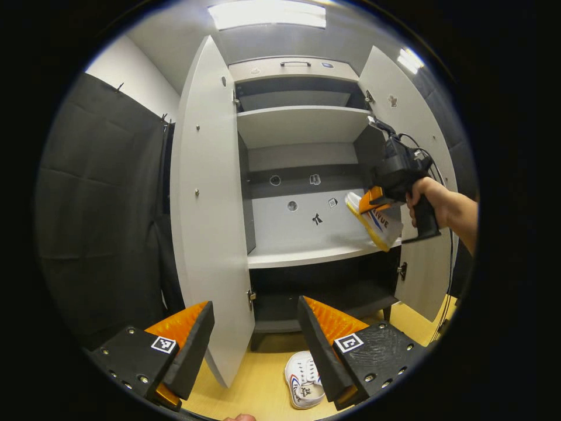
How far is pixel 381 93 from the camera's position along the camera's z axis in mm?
396

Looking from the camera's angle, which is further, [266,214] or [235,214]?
[266,214]

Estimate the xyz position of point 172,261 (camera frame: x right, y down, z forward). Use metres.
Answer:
(-0.686, 0.380, 1.012)

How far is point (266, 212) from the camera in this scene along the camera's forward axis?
2.241ft

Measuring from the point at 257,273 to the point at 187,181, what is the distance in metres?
0.521

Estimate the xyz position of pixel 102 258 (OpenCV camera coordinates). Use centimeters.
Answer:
(-92.6, 29.5, 60.7)

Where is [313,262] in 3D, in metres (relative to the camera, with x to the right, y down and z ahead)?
(0.077, 0.131, 0.400)

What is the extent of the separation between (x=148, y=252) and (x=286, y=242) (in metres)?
0.903

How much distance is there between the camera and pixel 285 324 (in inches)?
14.75

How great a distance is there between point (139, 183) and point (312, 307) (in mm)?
1312

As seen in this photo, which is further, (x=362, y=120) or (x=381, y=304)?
(x=362, y=120)

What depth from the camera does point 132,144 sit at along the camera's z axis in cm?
93.0

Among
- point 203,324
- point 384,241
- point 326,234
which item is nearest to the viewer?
point 203,324

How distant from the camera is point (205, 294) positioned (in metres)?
0.184

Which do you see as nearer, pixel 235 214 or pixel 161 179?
pixel 235 214

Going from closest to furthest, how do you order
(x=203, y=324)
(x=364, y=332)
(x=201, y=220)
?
(x=364, y=332), (x=203, y=324), (x=201, y=220)

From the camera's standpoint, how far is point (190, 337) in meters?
0.078

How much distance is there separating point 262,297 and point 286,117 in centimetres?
64.9

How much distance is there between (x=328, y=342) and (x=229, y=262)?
23.5 centimetres

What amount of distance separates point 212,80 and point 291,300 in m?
0.685

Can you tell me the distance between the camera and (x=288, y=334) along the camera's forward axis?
48.0cm

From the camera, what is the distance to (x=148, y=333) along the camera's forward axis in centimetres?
6.1

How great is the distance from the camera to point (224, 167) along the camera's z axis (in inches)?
12.37
